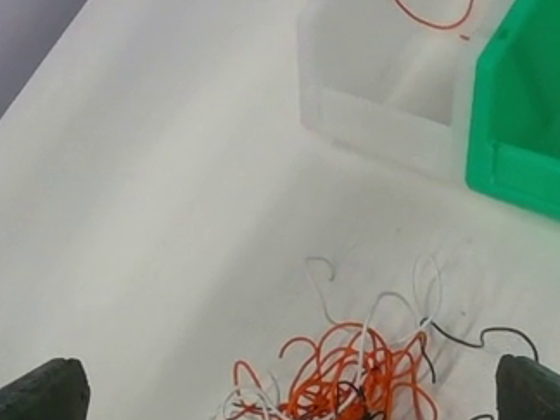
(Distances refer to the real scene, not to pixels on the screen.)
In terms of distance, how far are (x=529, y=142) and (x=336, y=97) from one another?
0.111 m

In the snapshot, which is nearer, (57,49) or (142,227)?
(142,227)

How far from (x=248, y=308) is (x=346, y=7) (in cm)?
18.7

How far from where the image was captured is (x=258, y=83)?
1.787 ft

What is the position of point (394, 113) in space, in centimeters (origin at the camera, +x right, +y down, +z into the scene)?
(6.1, -5.1, 40.3)

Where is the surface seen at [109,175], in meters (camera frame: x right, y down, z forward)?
(-0.131, -0.026, 0.585)

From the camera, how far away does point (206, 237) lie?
1.643 ft

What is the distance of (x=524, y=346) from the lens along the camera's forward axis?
0.356 metres

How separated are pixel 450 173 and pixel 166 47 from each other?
1.035 feet

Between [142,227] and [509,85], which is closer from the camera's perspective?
[509,85]

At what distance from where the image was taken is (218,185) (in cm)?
51.8

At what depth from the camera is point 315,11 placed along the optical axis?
43.3 cm

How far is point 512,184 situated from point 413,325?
0.294ft

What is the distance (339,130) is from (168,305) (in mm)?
160

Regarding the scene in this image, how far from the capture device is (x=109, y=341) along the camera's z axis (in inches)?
19.85

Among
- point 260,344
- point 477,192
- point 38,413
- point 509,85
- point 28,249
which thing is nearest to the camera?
point 38,413

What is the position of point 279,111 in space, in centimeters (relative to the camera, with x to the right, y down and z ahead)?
(0.0, -6.6, 52.1)

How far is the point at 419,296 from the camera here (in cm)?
39.8

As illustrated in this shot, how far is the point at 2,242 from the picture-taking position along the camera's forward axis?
2.037 ft

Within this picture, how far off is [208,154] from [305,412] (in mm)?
233

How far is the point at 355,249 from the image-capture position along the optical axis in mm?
434

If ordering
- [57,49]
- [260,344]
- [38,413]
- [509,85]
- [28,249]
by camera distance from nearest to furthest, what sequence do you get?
[38,413]
[509,85]
[260,344]
[28,249]
[57,49]
